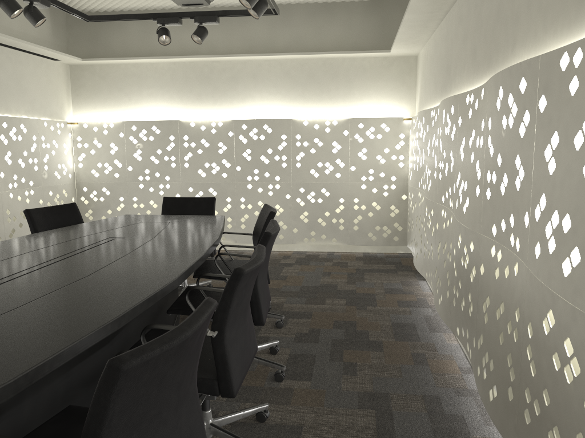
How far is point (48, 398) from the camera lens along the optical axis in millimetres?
1618

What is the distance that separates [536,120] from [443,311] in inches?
66.8

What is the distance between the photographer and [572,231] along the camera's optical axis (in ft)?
4.12

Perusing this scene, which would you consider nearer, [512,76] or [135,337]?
[512,76]

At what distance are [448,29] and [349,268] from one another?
2.24m

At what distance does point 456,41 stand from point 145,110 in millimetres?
3500

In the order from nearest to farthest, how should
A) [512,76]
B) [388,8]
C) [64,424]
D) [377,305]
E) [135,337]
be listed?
1. [64,424]
2. [512,76]
3. [135,337]
4. [377,305]
5. [388,8]

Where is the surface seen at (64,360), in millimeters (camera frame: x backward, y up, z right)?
(-1240, -348, -559)

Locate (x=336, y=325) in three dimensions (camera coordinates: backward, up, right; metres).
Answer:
(-3.23, -0.68, 0.28)

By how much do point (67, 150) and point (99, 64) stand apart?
100 centimetres

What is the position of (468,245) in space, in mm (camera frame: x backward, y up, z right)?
(-2378, -125, 825)

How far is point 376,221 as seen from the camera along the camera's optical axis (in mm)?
5210

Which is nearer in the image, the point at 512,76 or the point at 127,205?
the point at 512,76

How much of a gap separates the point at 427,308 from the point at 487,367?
153 cm

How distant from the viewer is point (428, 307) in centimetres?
359

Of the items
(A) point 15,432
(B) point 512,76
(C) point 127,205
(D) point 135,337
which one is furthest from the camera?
(C) point 127,205

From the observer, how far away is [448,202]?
3.07 meters

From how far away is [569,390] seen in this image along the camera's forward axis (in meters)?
1.27

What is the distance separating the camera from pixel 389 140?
508 centimetres

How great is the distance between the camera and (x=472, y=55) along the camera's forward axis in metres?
2.69

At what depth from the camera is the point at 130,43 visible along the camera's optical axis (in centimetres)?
539

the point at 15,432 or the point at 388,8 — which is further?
the point at 388,8

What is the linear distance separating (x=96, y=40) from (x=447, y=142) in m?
4.14
